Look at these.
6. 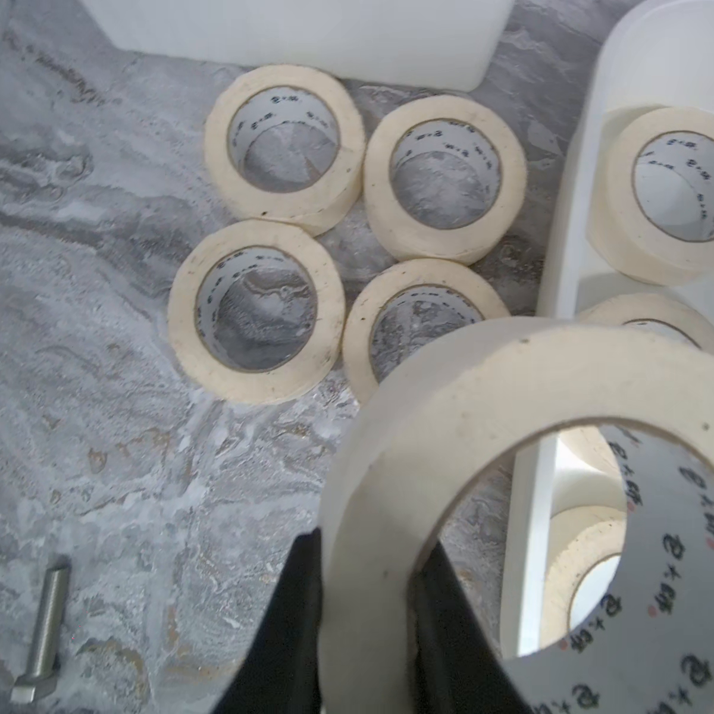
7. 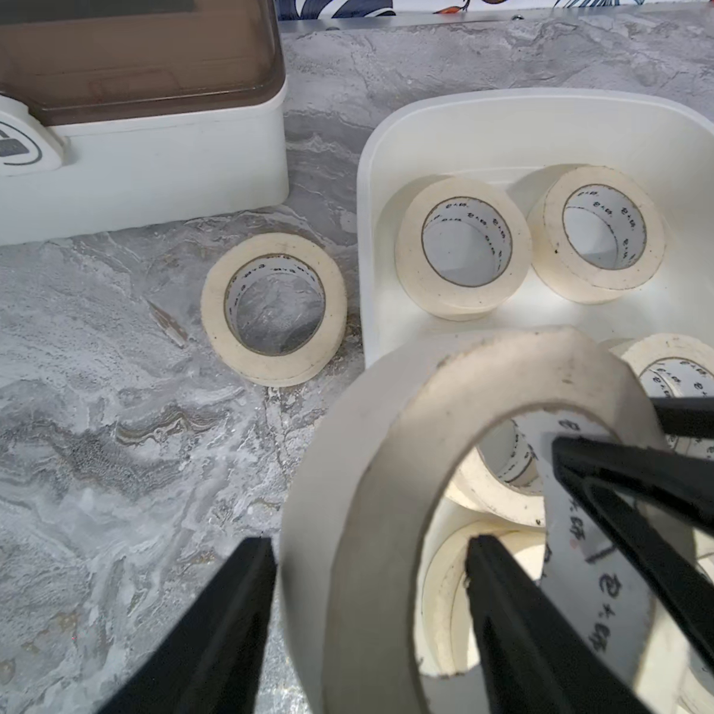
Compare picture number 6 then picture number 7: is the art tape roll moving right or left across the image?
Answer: Left.
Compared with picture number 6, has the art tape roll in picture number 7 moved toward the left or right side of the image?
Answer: Left.
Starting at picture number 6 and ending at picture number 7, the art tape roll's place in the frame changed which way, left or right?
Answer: Left.
